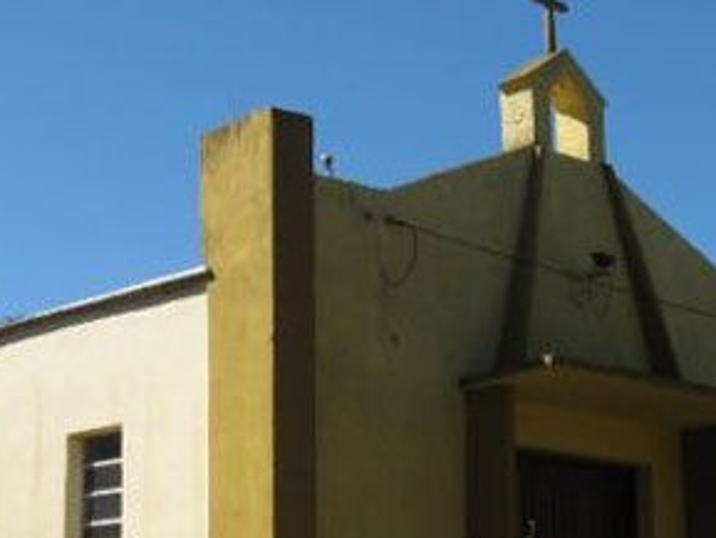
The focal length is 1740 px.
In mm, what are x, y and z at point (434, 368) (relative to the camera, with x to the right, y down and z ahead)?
(668, 867, 15273)

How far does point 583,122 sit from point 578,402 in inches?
124

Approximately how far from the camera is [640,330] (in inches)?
695

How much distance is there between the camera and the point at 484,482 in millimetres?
15129

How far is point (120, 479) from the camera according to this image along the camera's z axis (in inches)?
602

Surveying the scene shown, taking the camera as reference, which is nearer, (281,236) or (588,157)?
(281,236)

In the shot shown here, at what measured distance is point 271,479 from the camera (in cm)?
1334

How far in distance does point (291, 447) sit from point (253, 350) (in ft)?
2.72

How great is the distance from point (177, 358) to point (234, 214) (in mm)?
1389

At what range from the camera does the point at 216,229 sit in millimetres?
14347

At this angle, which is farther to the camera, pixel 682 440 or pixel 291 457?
pixel 682 440

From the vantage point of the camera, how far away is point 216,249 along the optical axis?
14318 mm

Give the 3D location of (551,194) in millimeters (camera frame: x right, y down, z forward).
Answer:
(1861, -715, 17045)

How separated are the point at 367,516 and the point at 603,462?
378 cm

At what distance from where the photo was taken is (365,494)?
47.0 feet

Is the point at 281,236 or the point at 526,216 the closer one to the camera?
the point at 281,236

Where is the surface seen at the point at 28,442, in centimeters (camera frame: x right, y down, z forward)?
(-308, 162, 1608)

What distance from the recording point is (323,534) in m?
13.9

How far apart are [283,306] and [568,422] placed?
4155 mm

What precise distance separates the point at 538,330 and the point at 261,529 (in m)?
4.03

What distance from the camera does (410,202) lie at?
15.5 m
